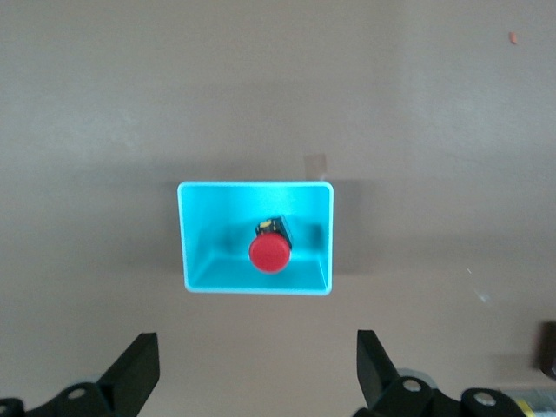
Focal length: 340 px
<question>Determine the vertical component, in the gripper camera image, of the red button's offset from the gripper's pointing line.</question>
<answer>1.6 cm up</answer>
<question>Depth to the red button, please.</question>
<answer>30.7 cm</answer>
